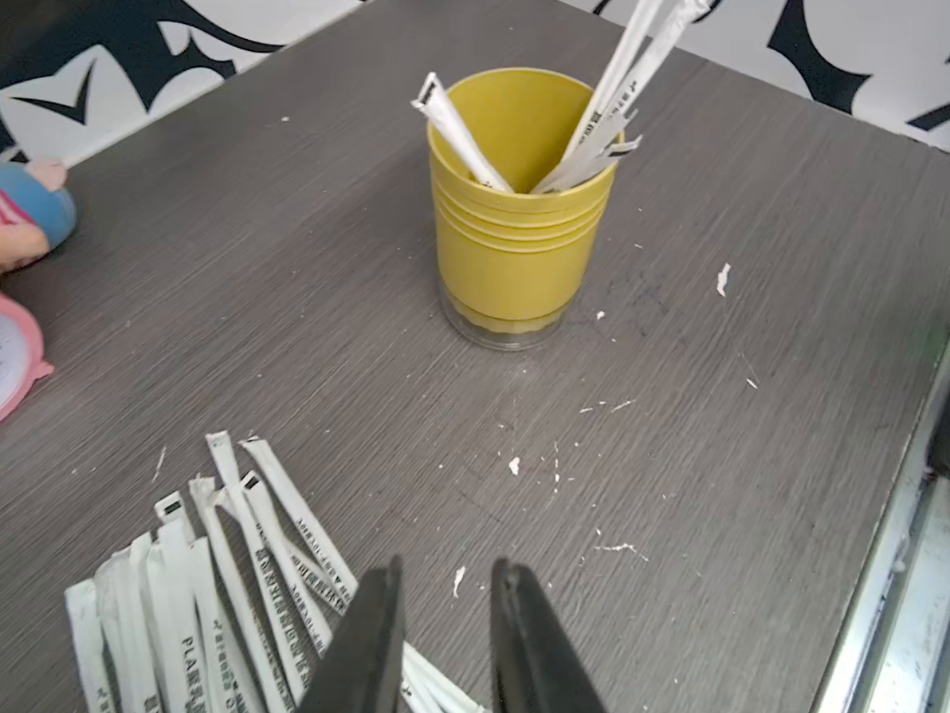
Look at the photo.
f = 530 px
Prompt: How far must the arm move sideways so the gripper is aligned with the storage container at 519,224?
Response: right 4.6 cm

Prompt: What's the approach distance from the fingertips to the storage container at 519,224?
Response: 22.8 cm

